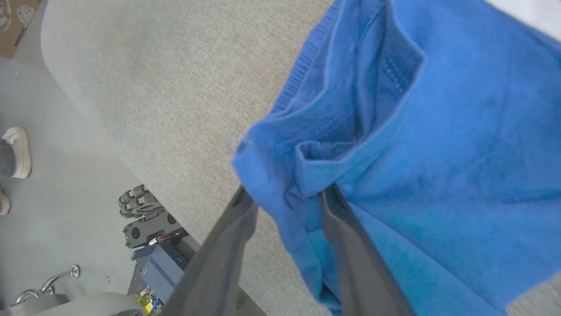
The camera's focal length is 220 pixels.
Q1. depth from camera for the surface at column 212, row 191
A rough figure will do. Spell it out.
A1. seventeen centimetres

Q2. closest to cam between the surface at column 114, row 91 and the surface at column 285, row 271?
A2. the surface at column 285, row 271

Q3. How far is it from the surface at column 473, row 14 over to the surface at column 141, row 35? A rough figure will do. Spell it out.
A3. twenty-six centimetres

Q4. From where this photo was taken, how far away is the surface at column 440, row 52? A rough figure will do. Spell it out.
A4. twelve centimetres

